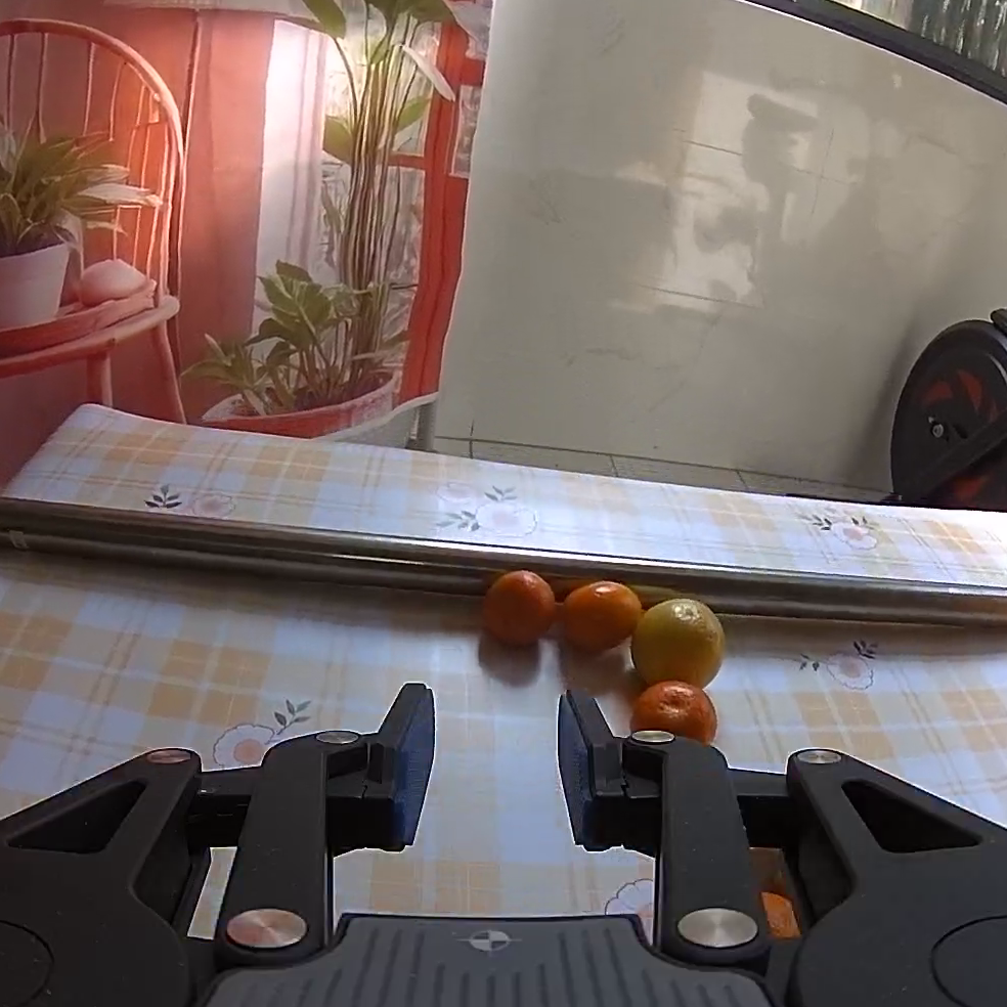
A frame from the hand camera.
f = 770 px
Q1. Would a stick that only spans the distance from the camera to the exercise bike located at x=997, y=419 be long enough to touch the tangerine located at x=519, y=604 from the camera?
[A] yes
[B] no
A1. [A] yes

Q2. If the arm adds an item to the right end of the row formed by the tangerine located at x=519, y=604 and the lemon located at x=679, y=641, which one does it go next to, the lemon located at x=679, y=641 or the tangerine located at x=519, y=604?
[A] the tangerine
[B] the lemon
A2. [B] the lemon

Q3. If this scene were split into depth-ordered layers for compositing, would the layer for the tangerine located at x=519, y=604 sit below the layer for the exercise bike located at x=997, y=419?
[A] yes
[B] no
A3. [B] no

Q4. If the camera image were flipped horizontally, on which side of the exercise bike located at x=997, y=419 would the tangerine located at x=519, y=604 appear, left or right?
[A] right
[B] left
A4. [A] right

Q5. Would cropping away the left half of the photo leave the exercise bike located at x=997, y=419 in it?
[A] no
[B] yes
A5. [B] yes

